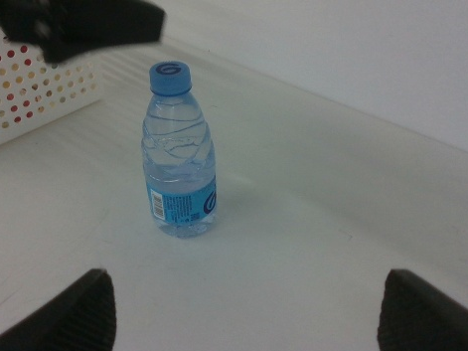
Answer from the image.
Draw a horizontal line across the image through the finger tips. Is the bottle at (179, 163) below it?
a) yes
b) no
b
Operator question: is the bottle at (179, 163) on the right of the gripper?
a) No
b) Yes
a
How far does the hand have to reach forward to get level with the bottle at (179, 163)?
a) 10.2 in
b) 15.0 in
a
